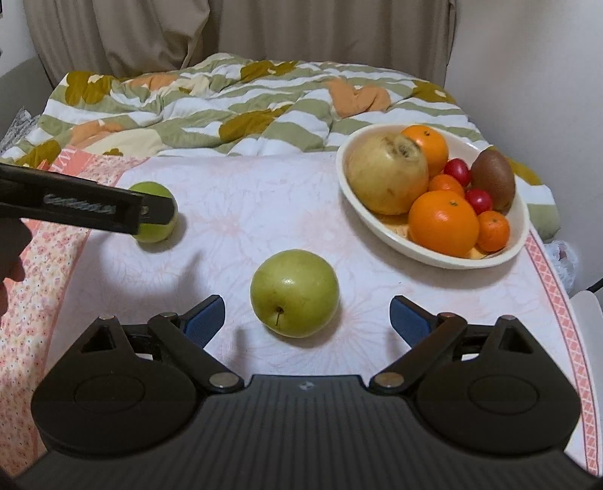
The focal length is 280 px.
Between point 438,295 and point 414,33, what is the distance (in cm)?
139.6

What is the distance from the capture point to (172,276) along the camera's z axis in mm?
206

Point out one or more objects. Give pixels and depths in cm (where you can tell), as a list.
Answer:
- cream bowl [381, 230]: 19.5 cm
- wall [528, 56]

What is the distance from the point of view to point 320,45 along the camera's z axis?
1.131 metres

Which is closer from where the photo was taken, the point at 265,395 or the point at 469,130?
the point at 265,395

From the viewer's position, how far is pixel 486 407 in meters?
0.040

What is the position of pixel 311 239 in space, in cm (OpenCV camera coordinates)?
(0.5, 0.6, 23.2)

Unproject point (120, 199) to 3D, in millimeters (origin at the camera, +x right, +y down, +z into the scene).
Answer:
(-91, -16, 117)

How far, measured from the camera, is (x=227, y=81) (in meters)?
0.902

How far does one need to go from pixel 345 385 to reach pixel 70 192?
0.139 metres

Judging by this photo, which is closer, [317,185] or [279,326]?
[279,326]

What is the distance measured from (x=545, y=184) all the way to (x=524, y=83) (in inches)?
13.22

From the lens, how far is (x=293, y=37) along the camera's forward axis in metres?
1.102

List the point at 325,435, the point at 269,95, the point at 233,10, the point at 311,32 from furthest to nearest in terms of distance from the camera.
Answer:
1. the point at 311,32
2. the point at 233,10
3. the point at 269,95
4. the point at 325,435

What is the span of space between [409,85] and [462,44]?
408mm

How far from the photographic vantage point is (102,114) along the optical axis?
2.337 feet

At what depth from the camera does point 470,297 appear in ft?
0.643

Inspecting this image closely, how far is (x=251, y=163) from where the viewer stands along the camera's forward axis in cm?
29.9
